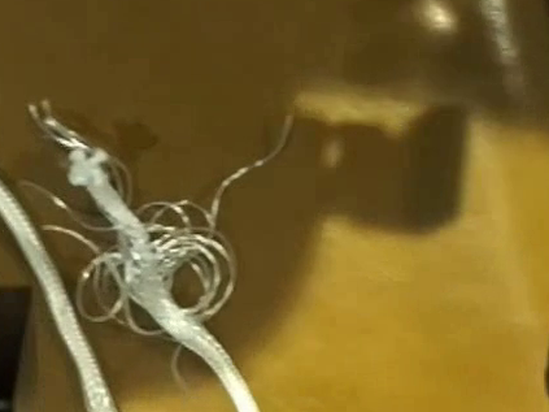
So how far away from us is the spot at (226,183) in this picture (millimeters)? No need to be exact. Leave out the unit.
299
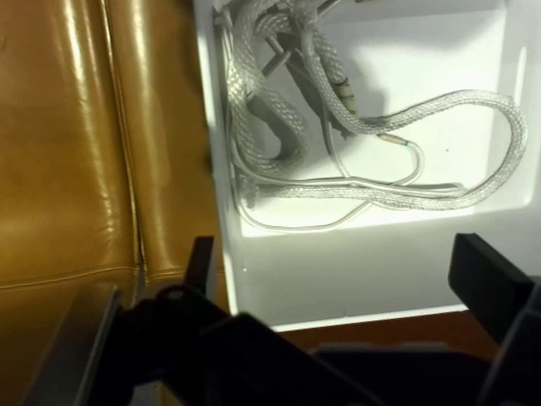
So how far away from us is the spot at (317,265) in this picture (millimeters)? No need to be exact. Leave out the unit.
455
